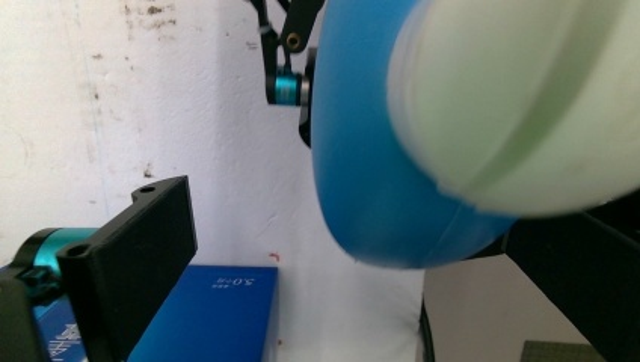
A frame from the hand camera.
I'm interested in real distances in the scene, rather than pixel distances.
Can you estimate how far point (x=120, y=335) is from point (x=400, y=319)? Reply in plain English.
The estimated distance from point (x=120, y=335) to point (x=400, y=319) is 316 millimetres.
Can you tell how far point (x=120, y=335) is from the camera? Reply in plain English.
The estimated depth of point (x=120, y=335) from the camera is 64 millimetres.
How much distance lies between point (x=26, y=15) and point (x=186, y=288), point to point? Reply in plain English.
The distance from point (x=26, y=15) to point (x=186, y=288) is 251 millimetres.
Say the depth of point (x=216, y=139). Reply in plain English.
By my estimate, point (x=216, y=139) is 284 millimetres from the camera.
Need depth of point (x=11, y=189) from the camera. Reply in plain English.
Measured from the camera, point (x=11, y=189) is 288 millimetres away.
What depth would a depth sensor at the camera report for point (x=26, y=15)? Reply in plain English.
Looking through the camera, point (x=26, y=15) is about 257 millimetres away.
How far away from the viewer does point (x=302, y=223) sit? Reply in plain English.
The distance from the camera to point (x=302, y=223) is 305 millimetres.
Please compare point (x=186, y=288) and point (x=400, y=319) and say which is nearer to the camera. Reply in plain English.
From the camera's viewpoint, the closer of point (x=186, y=288) and point (x=400, y=319) is point (x=186, y=288).
